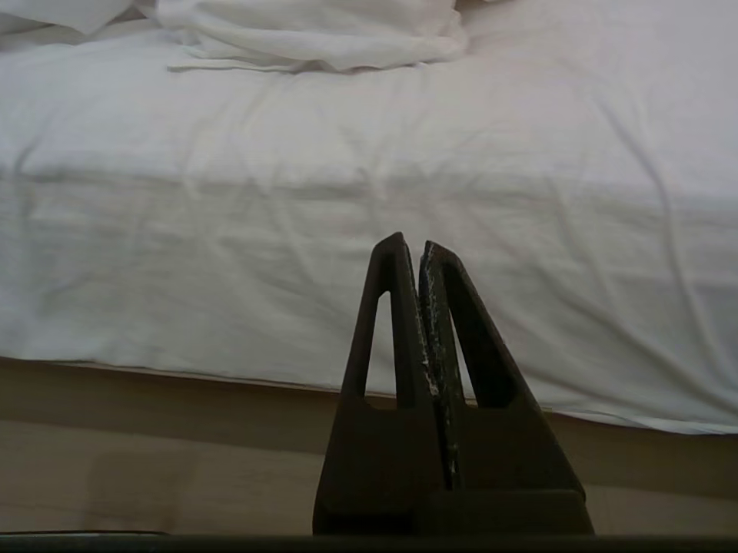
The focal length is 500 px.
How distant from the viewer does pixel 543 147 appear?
0.364 m

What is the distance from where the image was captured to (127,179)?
1.363ft

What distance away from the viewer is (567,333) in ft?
1.328

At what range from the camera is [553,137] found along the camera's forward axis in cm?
36.8

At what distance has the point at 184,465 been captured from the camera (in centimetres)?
80.3

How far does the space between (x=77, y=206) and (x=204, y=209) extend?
0.396 ft

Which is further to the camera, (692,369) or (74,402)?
(74,402)

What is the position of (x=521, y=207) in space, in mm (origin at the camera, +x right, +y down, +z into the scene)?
(113, -51, 365)

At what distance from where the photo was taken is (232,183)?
399 mm

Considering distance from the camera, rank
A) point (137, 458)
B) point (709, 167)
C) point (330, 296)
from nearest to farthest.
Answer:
point (709, 167)
point (330, 296)
point (137, 458)

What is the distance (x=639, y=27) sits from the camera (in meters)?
0.511

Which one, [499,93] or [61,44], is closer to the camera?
[499,93]

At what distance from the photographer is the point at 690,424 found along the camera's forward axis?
44.3 cm

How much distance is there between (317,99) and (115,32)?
274 mm

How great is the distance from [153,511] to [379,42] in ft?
2.420

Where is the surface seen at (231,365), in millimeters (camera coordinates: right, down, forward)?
(-138, 89, 507)

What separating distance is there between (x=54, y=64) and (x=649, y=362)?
591 millimetres

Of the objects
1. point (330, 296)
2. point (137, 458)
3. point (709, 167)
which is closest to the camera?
point (709, 167)

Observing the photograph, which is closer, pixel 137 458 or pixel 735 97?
pixel 735 97

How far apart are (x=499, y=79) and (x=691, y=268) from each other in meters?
0.214

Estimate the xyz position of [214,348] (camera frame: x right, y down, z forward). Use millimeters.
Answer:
(-152, 71, 498)

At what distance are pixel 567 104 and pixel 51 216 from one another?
450mm

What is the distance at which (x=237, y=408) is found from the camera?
84.4cm
